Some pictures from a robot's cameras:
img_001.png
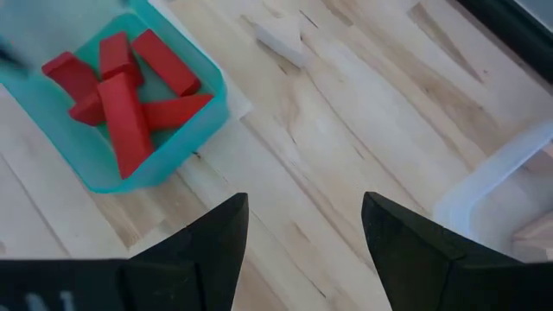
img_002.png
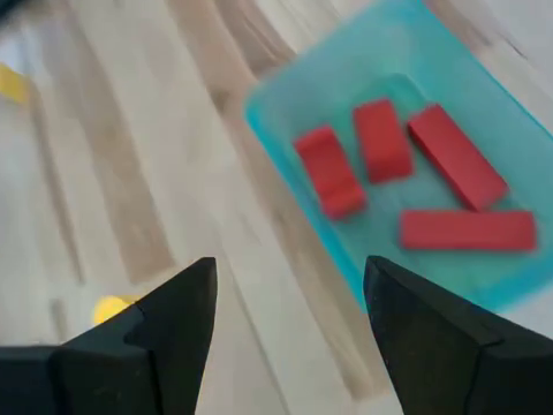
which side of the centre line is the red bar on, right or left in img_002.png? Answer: right
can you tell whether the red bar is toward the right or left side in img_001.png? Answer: left
